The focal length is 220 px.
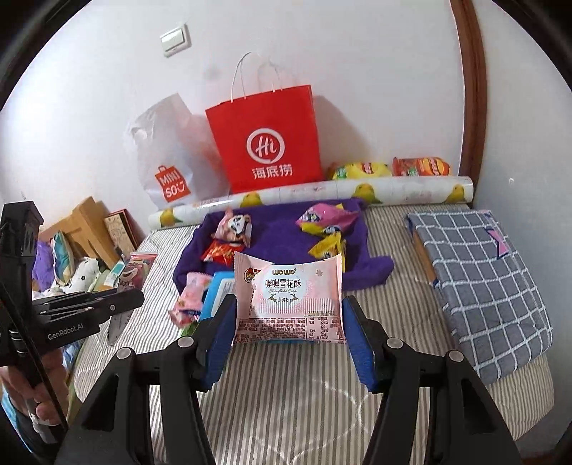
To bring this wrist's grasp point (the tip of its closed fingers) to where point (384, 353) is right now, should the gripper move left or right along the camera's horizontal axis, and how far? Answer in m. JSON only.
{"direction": "right", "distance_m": 0.034}

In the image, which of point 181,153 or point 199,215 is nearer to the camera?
point 181,153

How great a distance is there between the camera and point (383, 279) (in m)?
0.310

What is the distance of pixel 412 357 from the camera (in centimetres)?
6.3

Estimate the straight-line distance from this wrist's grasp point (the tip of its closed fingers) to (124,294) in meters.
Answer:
0.156

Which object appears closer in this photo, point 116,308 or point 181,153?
point 116,308

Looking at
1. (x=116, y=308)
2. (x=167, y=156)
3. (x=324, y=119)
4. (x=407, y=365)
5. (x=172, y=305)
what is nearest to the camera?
(x=407, y=365)

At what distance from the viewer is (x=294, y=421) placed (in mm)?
196

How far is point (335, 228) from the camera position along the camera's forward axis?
15.35 inches

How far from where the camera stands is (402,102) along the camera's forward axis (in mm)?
439

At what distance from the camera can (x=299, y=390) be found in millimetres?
227

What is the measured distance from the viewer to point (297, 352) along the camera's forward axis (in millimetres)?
268

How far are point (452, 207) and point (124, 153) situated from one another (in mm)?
1027

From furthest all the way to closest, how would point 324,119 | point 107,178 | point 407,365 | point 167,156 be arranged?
point 107,178, point 324,119, point 167,156, point 407,365

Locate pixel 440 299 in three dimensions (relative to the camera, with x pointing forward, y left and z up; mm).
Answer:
(270, -228, -85)

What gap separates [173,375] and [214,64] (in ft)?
2.083

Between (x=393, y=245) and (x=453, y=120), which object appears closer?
(x=393, y=245)

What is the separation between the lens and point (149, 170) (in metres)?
0.470

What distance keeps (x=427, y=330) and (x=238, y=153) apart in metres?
0.501

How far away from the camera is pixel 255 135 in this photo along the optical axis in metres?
0.429

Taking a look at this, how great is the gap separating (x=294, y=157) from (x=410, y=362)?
1.515 feet

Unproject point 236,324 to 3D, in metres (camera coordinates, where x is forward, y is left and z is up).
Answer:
(0.111, 0.029, -0.044)

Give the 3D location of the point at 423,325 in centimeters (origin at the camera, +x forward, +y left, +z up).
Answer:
(25.6, -19.0, -11.6)

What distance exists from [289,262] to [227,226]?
0.148m

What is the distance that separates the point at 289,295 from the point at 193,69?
62.9cm

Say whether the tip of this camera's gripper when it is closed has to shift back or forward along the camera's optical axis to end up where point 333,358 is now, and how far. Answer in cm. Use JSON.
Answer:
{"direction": "forward", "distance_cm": 12.2}

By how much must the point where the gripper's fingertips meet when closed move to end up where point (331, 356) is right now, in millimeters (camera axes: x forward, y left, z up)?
(126, -52, -109)
